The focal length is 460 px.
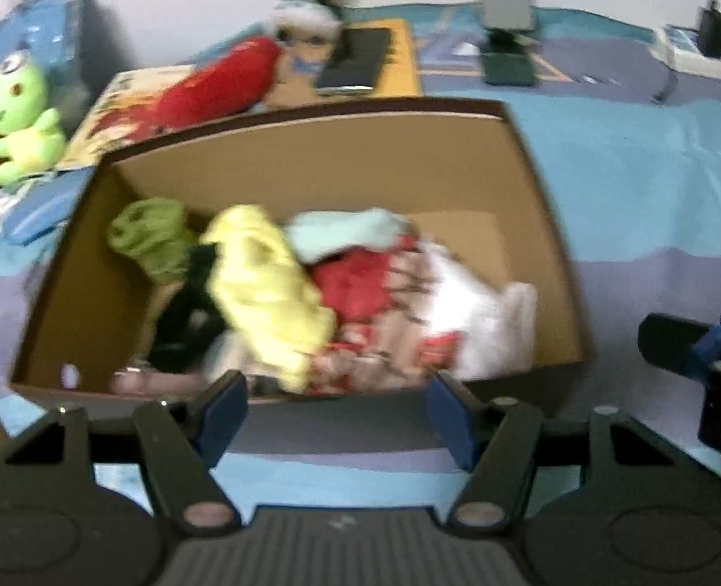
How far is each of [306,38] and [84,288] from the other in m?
0.444

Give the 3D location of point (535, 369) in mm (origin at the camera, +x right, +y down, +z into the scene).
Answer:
(73, 33, 182)

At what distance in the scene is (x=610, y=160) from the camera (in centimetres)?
39.0

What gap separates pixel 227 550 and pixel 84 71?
2.896ft

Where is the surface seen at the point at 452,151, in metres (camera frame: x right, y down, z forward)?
(0.070, -0.105, 0.329)

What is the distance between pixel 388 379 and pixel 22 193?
0.545m

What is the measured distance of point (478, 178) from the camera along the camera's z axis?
1.136 feet

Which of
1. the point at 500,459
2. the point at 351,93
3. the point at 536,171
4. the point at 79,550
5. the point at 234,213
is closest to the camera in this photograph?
the point at 79,550

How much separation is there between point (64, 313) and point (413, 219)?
27.9cm

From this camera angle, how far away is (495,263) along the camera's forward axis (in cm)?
34.5

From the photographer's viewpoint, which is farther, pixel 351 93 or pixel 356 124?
pixel 351 93

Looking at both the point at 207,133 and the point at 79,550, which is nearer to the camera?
the point at 79,550

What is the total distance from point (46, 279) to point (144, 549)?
0.895 ft

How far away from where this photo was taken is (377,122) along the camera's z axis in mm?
316

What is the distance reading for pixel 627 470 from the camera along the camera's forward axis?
0.218 ft

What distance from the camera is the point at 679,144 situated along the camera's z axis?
38.9 cm

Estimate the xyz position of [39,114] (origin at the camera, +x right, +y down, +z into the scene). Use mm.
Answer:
(-429, -233, 470)

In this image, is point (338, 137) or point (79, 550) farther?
point (338, 137)

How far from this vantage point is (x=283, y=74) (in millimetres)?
526

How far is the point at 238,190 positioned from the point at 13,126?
15.80 inches

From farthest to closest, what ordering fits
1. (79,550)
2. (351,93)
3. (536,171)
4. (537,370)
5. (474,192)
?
(351,93) → (474,192) → (536,171) → (537,370) → (79,550)

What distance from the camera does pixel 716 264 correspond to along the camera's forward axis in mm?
312

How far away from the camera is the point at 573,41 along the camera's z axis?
526 mm
